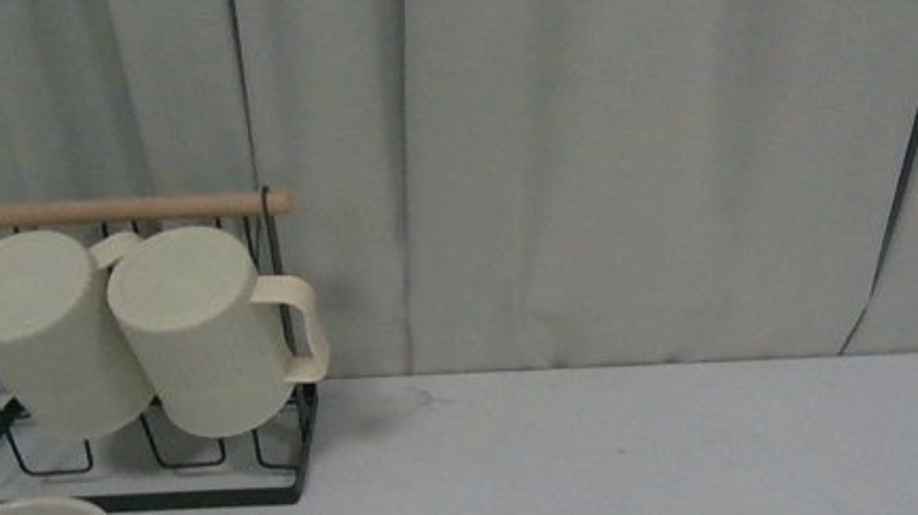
Q1. In the real world, how wide is the cup located at (191, 304) in centimeters?
A1. around 9.3 cm

Q2. Camera-to-cup located at (191, 304) range in centimeters?
A2. around 42.1 cm

